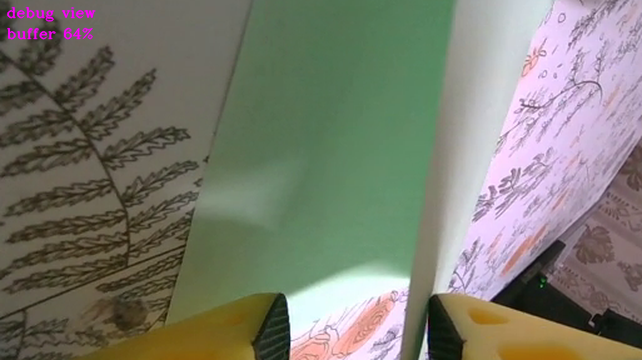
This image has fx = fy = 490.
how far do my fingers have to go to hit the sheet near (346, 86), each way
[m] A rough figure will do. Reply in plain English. Roughly 0.00m left, 0.04m up and 0.01m forward.
